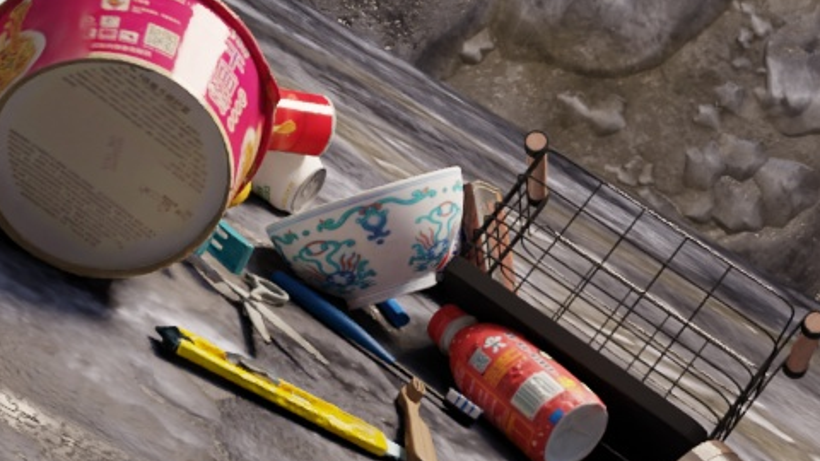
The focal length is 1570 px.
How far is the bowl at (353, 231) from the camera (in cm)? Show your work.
Edge pixels: (274, 247), (464, 183)
Physical size parallel to the image plane ≈ 14.2 cm
Size in the image = √((464 − 274)² + (247 − 183)²) = 200 px
Distance = focal length × physical size ÷ size in the image = 1570 × 14.2 ÷ 200 = 111.5 cm
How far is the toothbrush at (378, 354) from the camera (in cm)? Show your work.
Edge pixels: (273, 273), (478, 420)
Physical size parallel to the image plane ≈ 16.7 cm
Size in the image = √((478 − 273)² + (420 − 273)²) = 252 px
Distance = focal length × physical size ÷ size in the image = 1570 × 16.7 ÷ 252 = 104.0 cm
